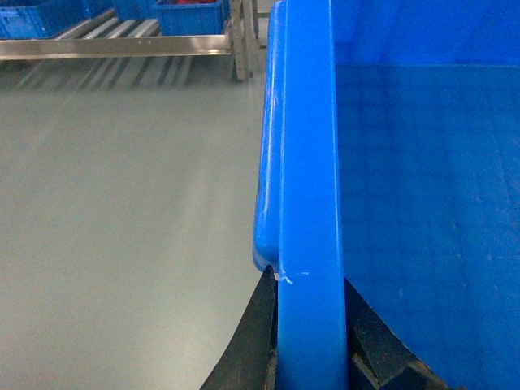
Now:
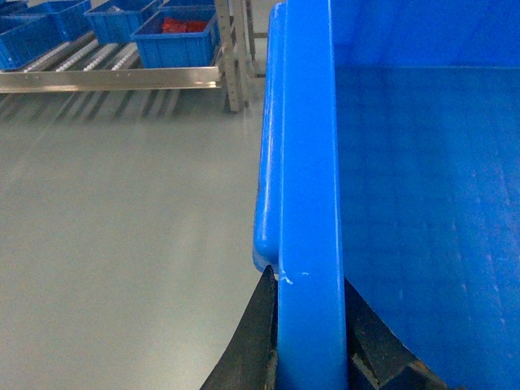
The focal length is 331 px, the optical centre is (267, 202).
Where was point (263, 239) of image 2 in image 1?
moved
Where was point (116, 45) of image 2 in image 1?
[134, 21]
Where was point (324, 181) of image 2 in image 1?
moved
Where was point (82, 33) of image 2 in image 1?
[103, 11]
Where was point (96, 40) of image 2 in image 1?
[116, 16]
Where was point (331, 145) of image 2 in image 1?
moved
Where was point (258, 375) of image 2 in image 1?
on the gripper
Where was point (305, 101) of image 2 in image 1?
moved
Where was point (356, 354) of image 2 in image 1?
on the gripper
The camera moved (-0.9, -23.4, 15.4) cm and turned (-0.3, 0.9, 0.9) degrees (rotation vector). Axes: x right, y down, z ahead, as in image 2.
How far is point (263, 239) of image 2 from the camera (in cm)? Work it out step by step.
In image 1: it moved, so can't triangulate
Estimated depth ~ 8.3 cm
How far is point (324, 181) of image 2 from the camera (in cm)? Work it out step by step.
In image 1: it moved, so can't triangulate
Estimated depth ~ 8.2 cm
